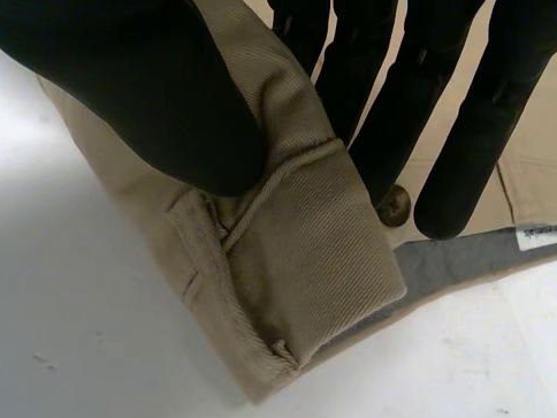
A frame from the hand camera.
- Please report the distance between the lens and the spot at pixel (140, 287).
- 6.0 inches.
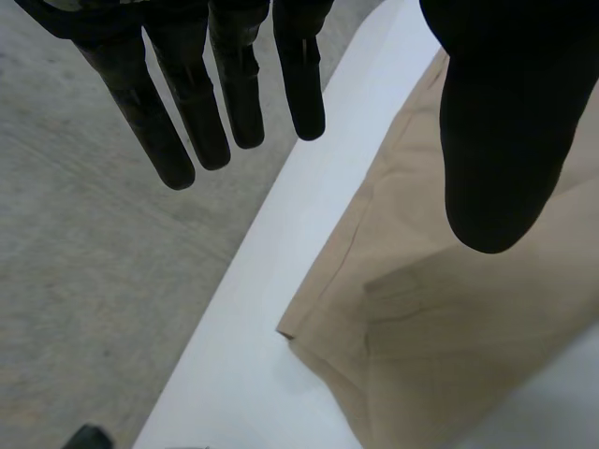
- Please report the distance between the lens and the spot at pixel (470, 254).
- 9.4 inches.
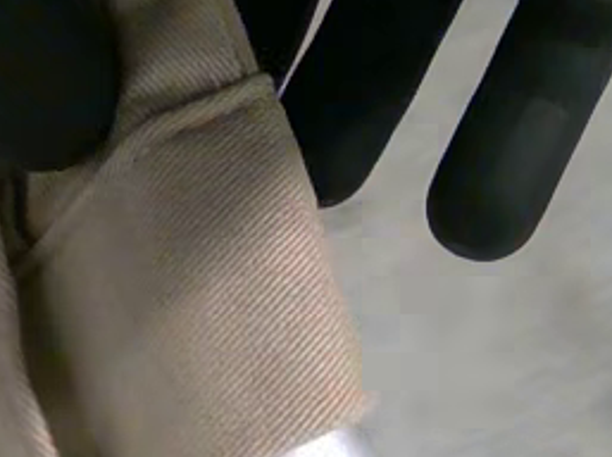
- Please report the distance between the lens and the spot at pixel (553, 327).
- 22.2 inches.
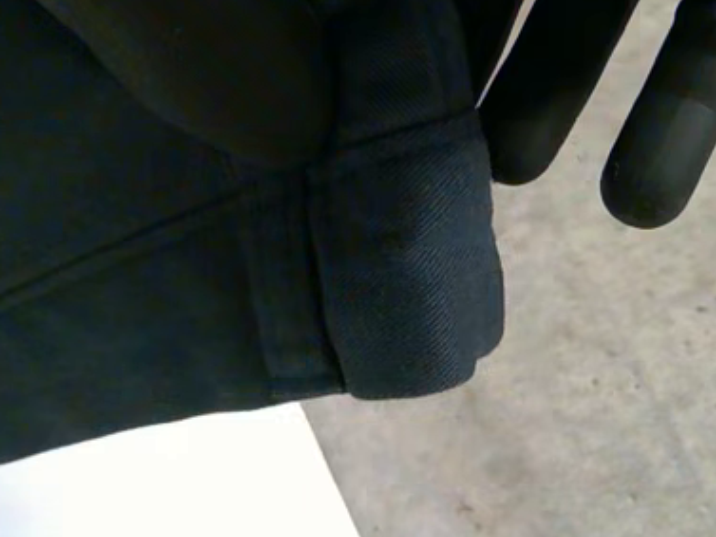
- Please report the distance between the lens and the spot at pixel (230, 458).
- 23.8 inches.
